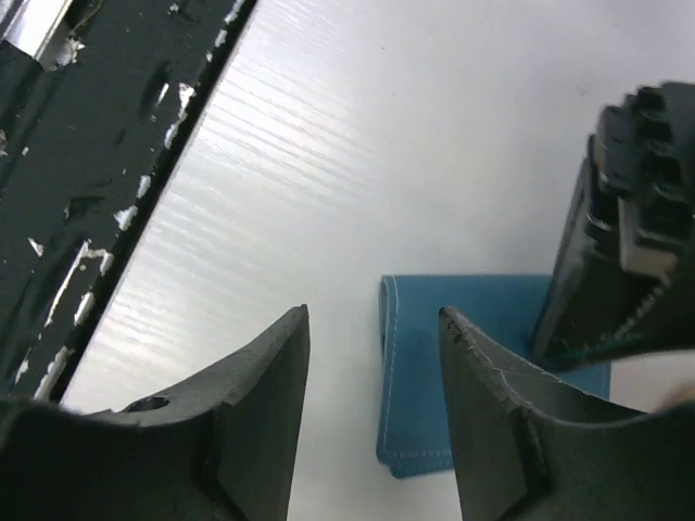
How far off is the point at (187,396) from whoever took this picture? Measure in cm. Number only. 7.9
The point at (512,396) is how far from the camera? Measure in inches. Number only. 3.0
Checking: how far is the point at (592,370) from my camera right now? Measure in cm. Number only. 18.9
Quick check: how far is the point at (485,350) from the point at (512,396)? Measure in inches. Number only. 1.1
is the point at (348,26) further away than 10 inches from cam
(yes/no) No.
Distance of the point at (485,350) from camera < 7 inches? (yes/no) Yes.
